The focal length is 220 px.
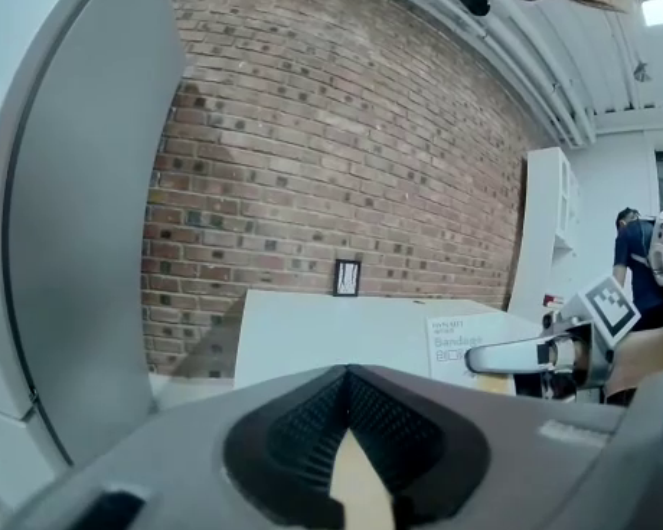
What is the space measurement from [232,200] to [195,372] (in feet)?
2.22

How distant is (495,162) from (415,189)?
79.3cm

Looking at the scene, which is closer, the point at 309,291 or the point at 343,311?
the point at 343,311

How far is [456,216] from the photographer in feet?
3.55

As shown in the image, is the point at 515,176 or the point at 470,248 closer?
the point at 470,248

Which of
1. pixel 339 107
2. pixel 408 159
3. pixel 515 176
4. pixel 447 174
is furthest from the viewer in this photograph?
pixel 515 176

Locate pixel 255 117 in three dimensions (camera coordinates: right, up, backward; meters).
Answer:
(-0.278, 0.530, -0.677)

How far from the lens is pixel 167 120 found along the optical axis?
573 millimetres

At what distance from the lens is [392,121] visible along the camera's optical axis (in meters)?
0.86

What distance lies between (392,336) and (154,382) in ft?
3.03

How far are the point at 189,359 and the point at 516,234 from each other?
216.9 cm

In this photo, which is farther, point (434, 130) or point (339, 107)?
point (434, 130)

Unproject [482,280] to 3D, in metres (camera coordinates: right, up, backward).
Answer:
(0.990, -0.105, -1.256)

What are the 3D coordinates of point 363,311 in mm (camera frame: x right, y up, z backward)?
(112, -163, -741)

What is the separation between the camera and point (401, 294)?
3.357ft

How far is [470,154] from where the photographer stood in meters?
1.06

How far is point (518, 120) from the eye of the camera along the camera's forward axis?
4.057ft

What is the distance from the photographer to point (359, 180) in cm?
85.4

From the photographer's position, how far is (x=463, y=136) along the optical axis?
1024 millimetres

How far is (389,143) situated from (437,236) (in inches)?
20.68

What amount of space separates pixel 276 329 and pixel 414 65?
1368 mm

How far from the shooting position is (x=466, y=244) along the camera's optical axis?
1.14 metres

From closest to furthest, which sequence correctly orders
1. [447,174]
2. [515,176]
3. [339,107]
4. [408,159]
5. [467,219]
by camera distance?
1. [339,107]
2. [408,159]
3. [447,174]
4. [467,219]
5. [515,176]
